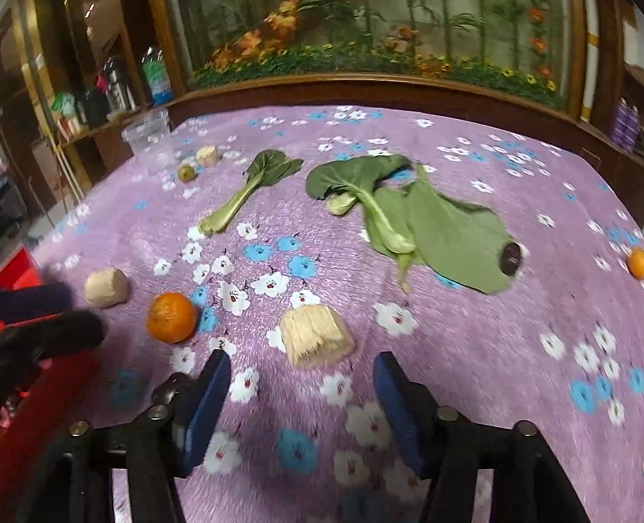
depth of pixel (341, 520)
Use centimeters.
9.1 cm
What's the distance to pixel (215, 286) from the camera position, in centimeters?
19.5 cm
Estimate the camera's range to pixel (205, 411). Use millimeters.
76 mm
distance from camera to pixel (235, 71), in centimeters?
104.7 cm
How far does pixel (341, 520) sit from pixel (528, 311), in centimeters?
17.5 cm
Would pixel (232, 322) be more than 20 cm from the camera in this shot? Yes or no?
no
